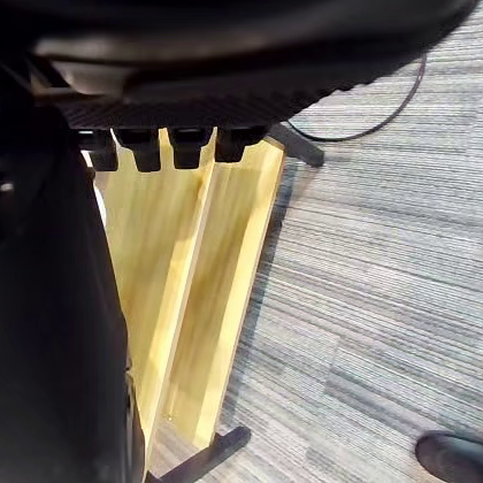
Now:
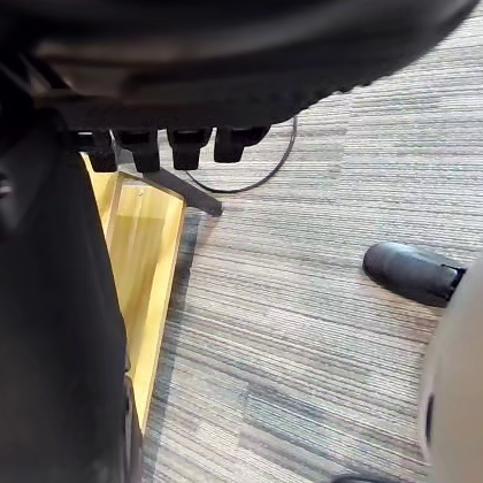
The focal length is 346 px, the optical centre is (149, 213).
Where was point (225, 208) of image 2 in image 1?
[328, 158]
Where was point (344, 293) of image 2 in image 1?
[463, 254]
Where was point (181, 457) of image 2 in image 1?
[262, 395]
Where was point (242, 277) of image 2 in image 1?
[341, 232]
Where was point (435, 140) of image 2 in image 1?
out of view
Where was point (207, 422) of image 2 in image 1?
[292, 368]
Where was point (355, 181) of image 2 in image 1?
out of view
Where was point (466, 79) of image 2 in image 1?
out of view
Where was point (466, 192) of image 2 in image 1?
out of view
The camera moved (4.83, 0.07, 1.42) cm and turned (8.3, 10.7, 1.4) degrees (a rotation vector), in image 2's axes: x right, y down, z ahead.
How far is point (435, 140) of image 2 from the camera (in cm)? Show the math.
In image 1: out of view, so can't triangulate
Depth ≈ 50.3 cm
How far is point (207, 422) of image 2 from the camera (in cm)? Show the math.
In image 1: (292, 368)
Lens distortion: small
Without the rotation = (292, 368) rotated by (-8.3, -10.7, -1.4) degrees = (233, 418)
Disparity in x = 233 − 207 = 26 px
Pixels from centre = 233 − 149 = 84 px
Depth = (focal length × move right − pixels from centre × move ahead) / disparity = (346 × 4.83 − 84 × 1.42) / 26 = (1671.18 − 119.28) / 26 = 1551.9 / 26 = 59.7 cm
